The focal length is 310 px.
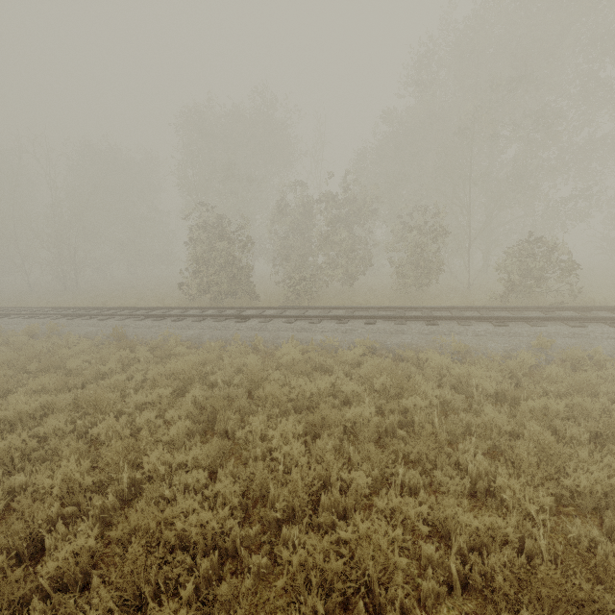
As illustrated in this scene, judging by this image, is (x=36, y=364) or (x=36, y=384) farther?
(x=36, y=364)

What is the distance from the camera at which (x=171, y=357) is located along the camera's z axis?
9555 mm

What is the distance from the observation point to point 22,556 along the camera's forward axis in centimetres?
357

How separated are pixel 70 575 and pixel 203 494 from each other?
1.49 m

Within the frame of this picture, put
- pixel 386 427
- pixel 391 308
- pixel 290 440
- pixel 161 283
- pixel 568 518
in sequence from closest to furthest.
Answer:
pixel 568 518, pixel 290 440, pixel 386 427, pixel 391 308, pixel 161 283

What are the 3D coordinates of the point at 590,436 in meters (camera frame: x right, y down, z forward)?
(4.54, 2.08, 4.94)

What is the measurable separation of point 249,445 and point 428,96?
21.0m

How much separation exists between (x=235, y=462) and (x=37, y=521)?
2.52 meters

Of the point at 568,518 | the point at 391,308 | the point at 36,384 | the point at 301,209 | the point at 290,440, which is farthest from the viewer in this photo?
the point at 301,209

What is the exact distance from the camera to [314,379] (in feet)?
24.7

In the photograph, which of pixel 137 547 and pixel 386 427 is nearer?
pixel 137 547

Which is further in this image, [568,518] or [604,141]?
[604,141]

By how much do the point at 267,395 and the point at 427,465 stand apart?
3313mm

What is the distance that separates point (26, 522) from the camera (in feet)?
12.5

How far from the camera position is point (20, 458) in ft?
16.8

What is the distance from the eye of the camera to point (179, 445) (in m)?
5.42

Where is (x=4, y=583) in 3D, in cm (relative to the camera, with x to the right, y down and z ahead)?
(-294, 268, 298)

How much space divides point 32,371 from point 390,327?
1109cm

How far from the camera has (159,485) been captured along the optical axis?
4188 millimetres

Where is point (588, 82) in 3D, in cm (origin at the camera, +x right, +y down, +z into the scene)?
(1608, -1289, 1759)

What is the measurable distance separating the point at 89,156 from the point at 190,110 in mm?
15901

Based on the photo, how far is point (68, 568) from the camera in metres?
3.21
